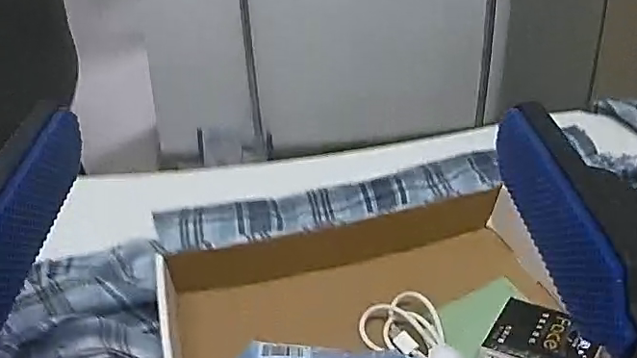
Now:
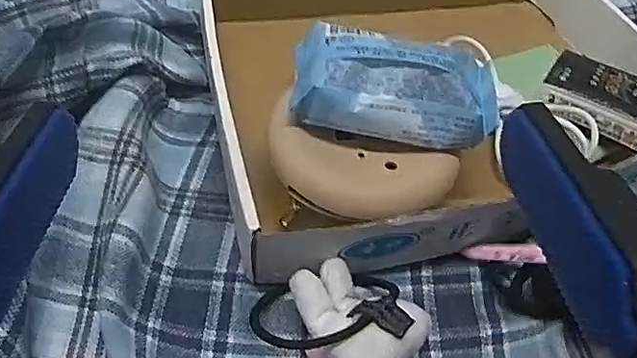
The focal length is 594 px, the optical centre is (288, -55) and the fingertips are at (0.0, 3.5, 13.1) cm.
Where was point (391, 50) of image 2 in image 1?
out of view
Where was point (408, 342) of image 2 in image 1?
out of view
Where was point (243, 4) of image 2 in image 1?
[205, 276]
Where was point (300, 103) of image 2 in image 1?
out of view
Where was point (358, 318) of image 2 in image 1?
out of view
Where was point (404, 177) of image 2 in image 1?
out of view
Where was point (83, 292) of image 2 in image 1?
out of view
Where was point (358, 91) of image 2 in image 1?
out of view
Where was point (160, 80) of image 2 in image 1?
out of view
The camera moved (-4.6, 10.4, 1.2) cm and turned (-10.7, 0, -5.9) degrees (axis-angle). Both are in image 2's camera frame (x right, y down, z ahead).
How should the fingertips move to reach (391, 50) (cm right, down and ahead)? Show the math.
Same point in image 1: out of view, so can't triangulate
Estimated depth ≈ 22.9 cm
Right of the camera ≈ 4.1 cm
Down from the camera ≈ 4.2 cm
From the fingertips = (right, down, depth) - fingertips = (4.1, 4.2, 22.9) - (0.0, 3.5, 13.1) = (4.1, 0.7, 9.8) cm
Between the fingers? no
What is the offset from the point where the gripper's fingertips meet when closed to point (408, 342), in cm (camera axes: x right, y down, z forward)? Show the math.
Same point in image 1: out of view, so can't triangulate
Estimated depth ≈ 15.7 cm
Right of the camera ≈ 3.9 cm
Down from the camera ≈ 12.8 cm
From the fingertips = (right, down, depth) - fingertips = (3.9, 12.8, 15.7) - (0.0, 3.5, 13.1) = (3.9, 9.3, 2.6) cm
Between the fingers? no
